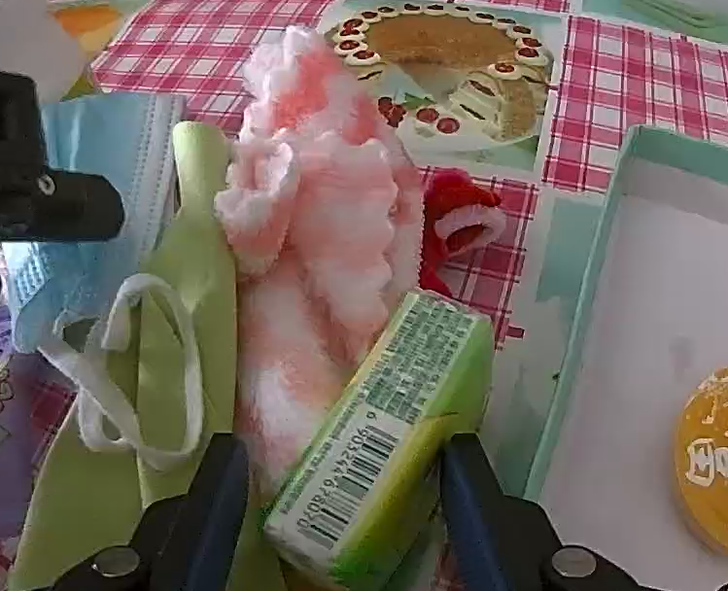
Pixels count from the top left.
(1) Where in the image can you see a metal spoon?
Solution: Metal spoon not visible
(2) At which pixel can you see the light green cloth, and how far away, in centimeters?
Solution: <210, 295>, 13.8 cm
